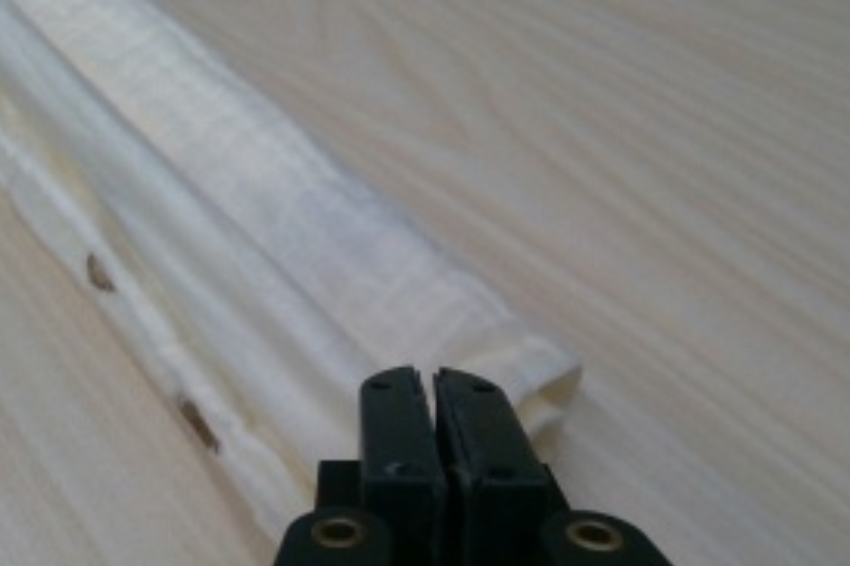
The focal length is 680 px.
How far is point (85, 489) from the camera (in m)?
0.136
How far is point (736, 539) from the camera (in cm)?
13.0
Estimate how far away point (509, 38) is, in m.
0.206
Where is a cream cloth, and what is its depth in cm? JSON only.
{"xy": [288, 287], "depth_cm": 12.9}
